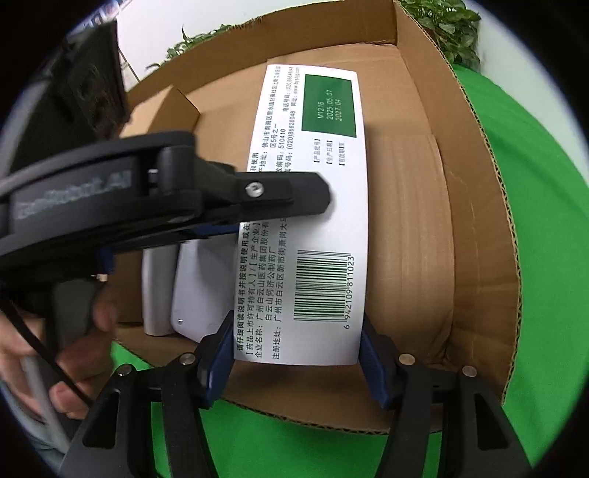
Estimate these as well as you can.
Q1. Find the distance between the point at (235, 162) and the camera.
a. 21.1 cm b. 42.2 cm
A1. a

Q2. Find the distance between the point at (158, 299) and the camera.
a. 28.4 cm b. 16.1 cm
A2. b

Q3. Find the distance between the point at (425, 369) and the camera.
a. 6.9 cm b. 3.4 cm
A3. a

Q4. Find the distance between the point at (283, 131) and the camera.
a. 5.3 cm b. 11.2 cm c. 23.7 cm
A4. b

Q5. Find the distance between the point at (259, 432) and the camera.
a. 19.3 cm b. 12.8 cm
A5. b

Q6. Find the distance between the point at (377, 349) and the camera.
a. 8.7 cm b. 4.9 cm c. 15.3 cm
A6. a

